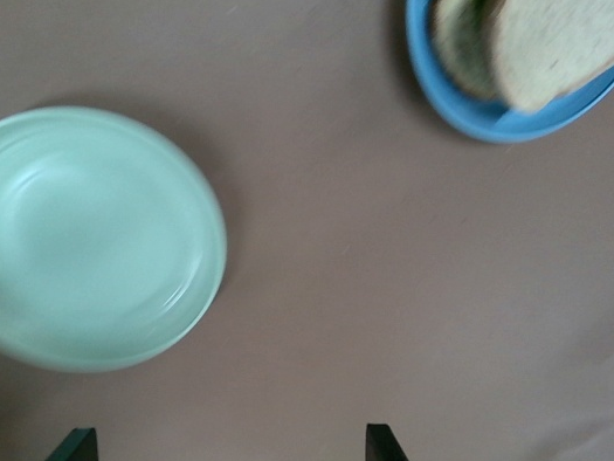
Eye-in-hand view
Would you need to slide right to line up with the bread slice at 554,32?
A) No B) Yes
B)
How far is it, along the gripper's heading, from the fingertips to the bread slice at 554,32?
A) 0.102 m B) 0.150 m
B)
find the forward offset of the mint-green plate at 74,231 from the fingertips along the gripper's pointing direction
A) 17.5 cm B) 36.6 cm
A)
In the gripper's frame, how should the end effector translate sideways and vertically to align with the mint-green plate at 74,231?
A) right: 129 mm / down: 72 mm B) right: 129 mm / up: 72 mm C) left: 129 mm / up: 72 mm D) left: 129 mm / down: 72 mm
C)
